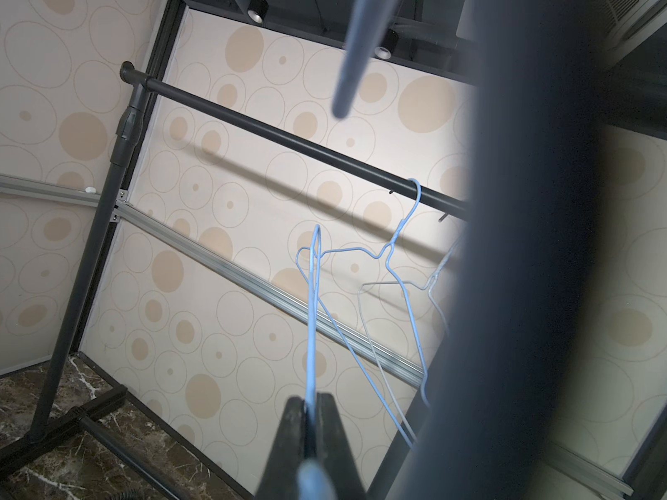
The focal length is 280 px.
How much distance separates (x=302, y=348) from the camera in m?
0.637

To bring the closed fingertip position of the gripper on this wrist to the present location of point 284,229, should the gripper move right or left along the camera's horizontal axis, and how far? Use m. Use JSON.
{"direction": "left", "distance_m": 0.109}

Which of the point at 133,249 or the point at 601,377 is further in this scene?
the point at 133,249

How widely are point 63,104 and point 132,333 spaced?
543mm

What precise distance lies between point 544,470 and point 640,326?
0.924 ft

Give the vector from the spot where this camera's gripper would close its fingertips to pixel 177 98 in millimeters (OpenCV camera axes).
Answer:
(-237, -270, 319)

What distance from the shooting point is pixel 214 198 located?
0.673 metres

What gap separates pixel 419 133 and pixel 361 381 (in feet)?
1.617

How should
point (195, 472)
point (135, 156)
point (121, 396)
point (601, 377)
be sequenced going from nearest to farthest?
point (601, 377), point (195, 472), point (121, 396), point (135, 156)

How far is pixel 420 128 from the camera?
0.568 metres

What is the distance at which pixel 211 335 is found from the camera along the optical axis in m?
0.687

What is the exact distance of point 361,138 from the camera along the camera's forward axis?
0.593 metres

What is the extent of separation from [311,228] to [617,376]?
594 mm

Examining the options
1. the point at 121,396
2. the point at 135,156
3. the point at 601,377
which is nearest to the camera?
the point at 601,377

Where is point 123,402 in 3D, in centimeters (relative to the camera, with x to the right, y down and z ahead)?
(-53.6, 36.2, 66.7)

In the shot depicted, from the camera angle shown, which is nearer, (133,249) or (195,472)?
(195,472)

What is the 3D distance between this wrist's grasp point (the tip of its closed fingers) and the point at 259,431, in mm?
690

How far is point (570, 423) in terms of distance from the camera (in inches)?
20.82

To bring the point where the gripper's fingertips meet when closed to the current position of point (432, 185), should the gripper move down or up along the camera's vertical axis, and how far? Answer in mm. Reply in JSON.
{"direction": "up", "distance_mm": 169}

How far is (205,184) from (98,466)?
601 millimetres

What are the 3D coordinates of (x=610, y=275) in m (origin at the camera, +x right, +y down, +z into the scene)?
(0.464, 0.040, 0.512)

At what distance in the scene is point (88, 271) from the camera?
451mm

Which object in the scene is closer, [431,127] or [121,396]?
[431,127]

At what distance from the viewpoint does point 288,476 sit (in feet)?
0.199

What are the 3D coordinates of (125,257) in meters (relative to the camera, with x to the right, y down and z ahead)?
(-0.588, 0.020, 0.737)

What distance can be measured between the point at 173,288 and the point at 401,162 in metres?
0.632

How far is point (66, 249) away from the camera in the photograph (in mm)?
665
